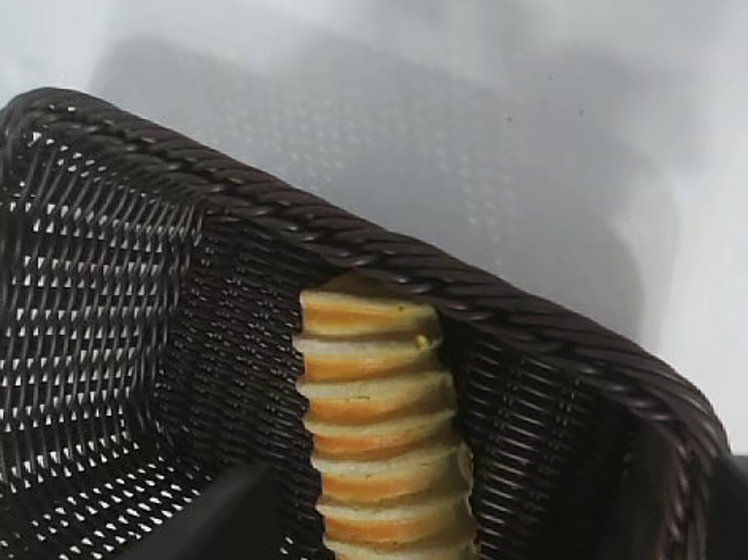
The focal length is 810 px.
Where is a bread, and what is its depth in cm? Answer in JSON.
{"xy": [389, 459], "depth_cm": 29.1}
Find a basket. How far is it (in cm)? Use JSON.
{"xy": [140, 264], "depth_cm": 35.7}
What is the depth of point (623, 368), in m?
0.217
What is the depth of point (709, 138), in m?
0.310
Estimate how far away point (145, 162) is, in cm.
26.9
